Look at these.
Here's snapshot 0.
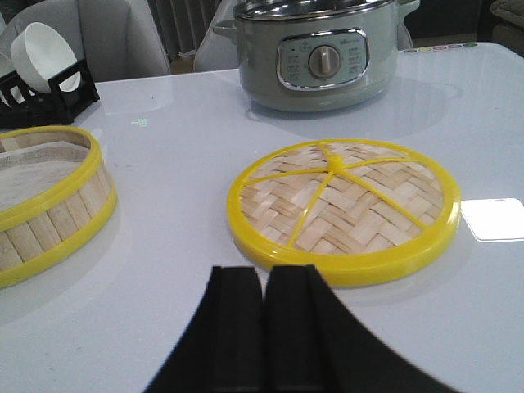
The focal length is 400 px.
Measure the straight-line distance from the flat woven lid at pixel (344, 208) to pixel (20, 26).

The actual distance between the flat woven lid at pixel (344, 208) and pixel (20, 26) is close to 100.0 cm.

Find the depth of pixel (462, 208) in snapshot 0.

Along the camera's viewing axis, pixel (462, 208) in snapshot 0 is 37.8 cm out.

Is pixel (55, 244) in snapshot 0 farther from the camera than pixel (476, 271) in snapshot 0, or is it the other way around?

Depth comparison of pixel (55, 244) in snapshot 0 and pixel (476, 271) in snapshot 0: the farther is pixel (55, 244) in snapshot 0.

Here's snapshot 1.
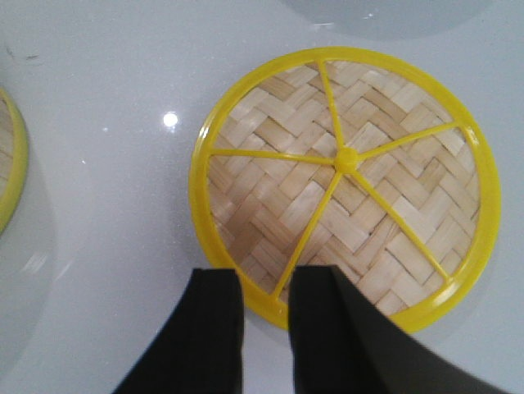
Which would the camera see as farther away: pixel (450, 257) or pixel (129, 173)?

As for pixel (450, 257) and pixel (129, 173), the farther away is pixel (129, 173).

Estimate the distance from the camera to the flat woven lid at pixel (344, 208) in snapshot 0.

Looking through the camera, the flat woven lid at pixel (344, 208) in snapshot 0 is about 34.2 cm away.

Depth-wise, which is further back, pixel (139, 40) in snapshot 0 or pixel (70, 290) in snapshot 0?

Ranking pixel (139, 40) in snapshot 0 and pixel (70, 290) in snapshot 0 by depth, the farther comes out as pixel (139, 40) in snapshot 0.

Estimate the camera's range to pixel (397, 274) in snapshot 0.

Pixel (397, 274) in snapshot 0 is at a depth of 30.9 cm.

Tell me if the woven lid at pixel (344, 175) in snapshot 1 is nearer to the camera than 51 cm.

yes

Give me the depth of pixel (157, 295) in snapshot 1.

The depth of pixel (157, 295) in snapshot 1 is 28.3 cm.

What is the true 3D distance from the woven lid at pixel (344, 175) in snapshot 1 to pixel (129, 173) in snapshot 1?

The distance separating the woven lid at pixel (344, 175) in snapshot 1 and pixel (129, 173) in snapshot 1 is roughly 16.4 cm.

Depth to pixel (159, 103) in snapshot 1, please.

Looking through the camera, pixel (159, 103) in snapshot 1 is about 33.2 cm away.

